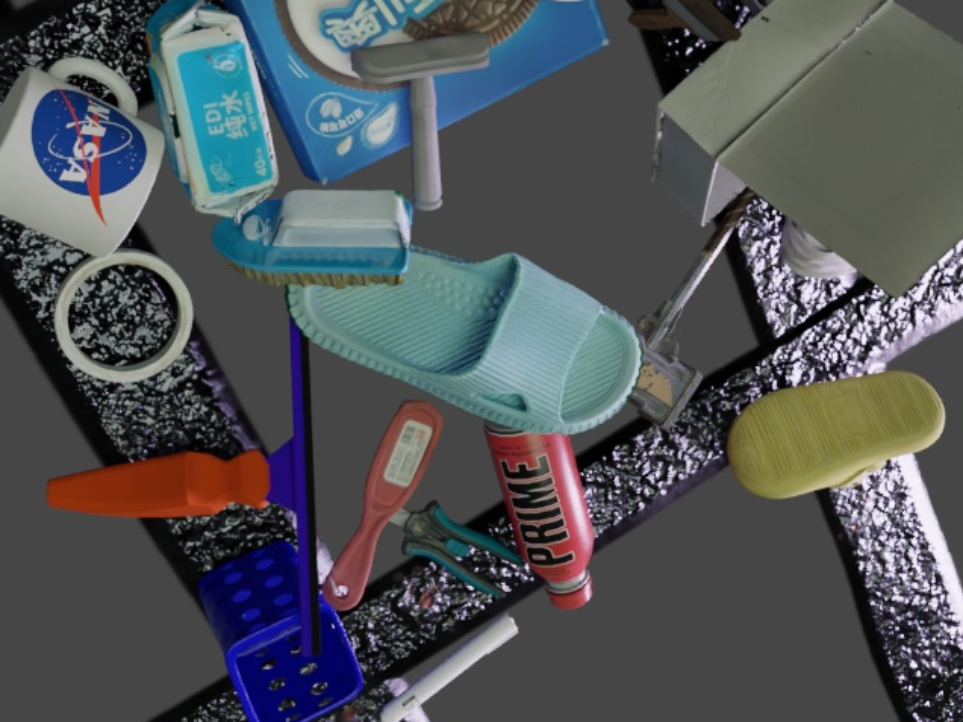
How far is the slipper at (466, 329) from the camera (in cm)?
99.7
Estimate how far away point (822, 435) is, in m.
1.14
